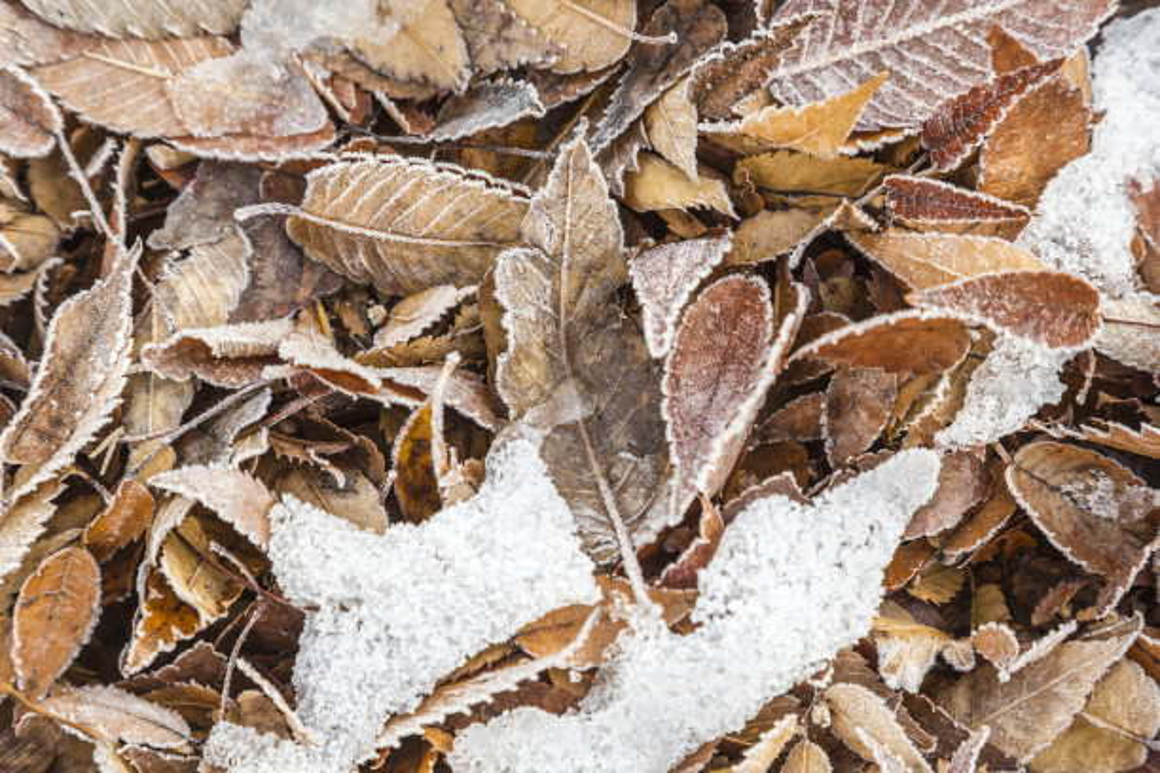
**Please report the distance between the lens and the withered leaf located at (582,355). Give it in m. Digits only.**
0.277

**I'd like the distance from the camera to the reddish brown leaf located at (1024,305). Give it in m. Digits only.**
0.260

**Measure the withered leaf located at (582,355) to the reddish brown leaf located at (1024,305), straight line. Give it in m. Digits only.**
0.088

